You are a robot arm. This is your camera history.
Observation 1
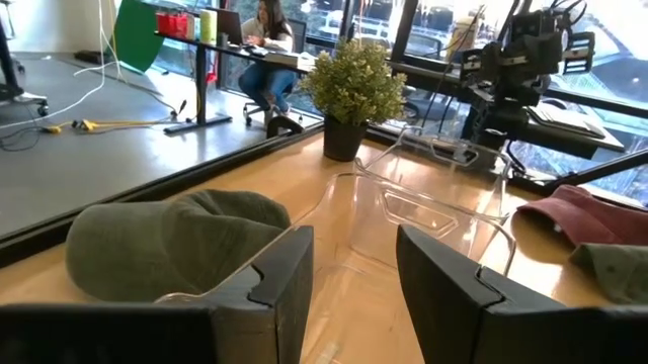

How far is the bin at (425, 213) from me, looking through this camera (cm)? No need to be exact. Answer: 33
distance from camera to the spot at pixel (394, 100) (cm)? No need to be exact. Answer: 57
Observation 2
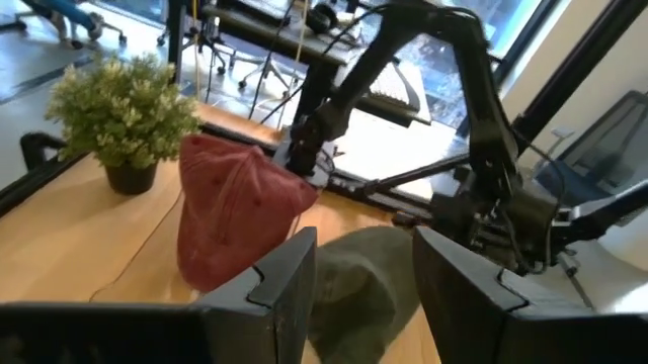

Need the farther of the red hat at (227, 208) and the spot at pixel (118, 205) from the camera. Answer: spot at pixel (118, 205)
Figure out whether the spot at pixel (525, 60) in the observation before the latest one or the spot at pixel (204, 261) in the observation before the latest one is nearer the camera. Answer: spot at pixel (204, 261) in the observation before the latest one
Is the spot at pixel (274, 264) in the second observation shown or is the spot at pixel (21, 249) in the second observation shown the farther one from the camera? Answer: spot at pixel (21, 249) in the second observation shown
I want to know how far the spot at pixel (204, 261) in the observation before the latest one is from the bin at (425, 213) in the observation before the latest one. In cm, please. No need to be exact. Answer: 21
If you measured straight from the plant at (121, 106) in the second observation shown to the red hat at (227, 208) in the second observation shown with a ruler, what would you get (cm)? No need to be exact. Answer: 19
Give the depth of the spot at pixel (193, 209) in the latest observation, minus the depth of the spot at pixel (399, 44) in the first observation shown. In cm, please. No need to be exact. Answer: -79
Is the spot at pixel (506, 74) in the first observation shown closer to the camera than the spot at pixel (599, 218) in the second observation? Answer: Yes.
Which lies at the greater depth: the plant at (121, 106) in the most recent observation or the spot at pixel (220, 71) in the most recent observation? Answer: spot at pixel (220, 71) in the most recent observation
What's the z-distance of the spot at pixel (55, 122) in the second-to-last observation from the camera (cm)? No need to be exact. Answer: 242
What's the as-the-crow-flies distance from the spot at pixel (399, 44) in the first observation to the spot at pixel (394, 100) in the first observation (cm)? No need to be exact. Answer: 76
